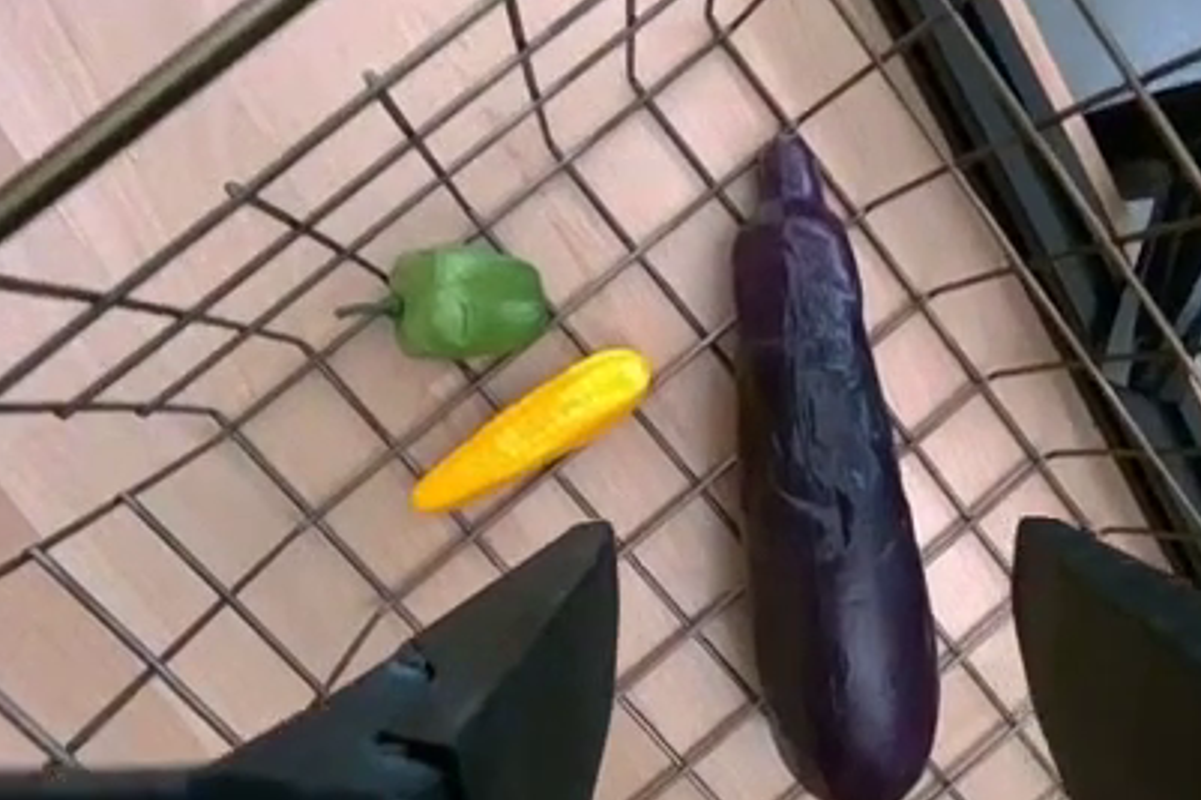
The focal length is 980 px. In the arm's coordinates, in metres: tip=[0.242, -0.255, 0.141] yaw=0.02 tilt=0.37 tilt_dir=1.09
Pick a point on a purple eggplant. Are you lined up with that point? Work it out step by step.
Purple eggplant: pixel (822, 498)
Spot straight below the gripper: (645, 463)
Gap right in the picture: about 0.036 m
Gap up in the picture: about -0.005 m
Picture right, in the arm's axes = (cos(yaw), sin(yaw)) = (cos(0.02), sin(0.02)) = (1.000, 0.020)
Picture up, in the arm's axes = (-sin(yaw), cos(yaw)) = (-0.020, 1.000)
Move = gap right * picture right + gap up * picture up = 0.036 * (1.000, 0.020) + (-0.005) * (-0.020, 1.000) = (0.036, -0.004) m
Target = tip + move = (0.242, -0.255) + (0.036, -0.004) = (0.278, -0.259) m
Distance to move = sqrt(0.036^2 + (-0.004)^2) = 0.036 m
Lined up (within 0.02 m)? 0.036 >= 0.02, so no
